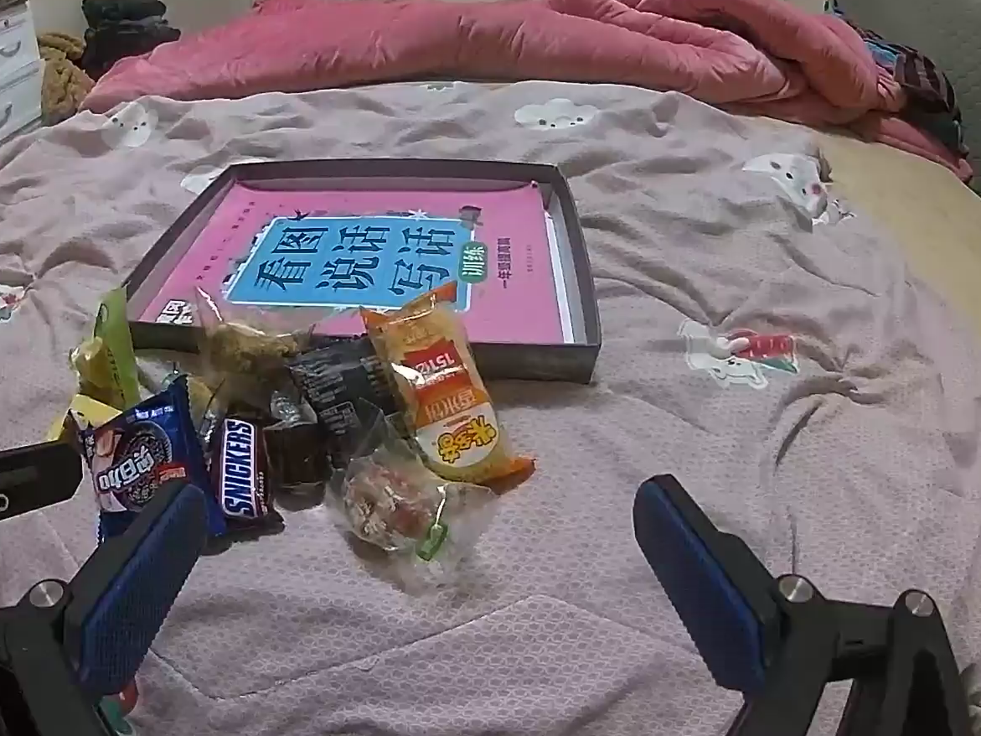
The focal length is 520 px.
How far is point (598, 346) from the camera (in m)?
0.25
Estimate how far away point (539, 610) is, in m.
0.17
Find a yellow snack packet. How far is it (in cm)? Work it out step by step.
Position in the image: (422, 345)
Edge pixels: (409, 303), (485, 479)
Size in pixels = √((485 − 409)² + (479 − 303)²) = 192 px
True size ≈ 8.7 cm
Distance from the camera = focal length × true size ÷ size in pixels = 520 × 8.7 ÷ 192 = 23.6 cm
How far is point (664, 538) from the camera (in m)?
0.09
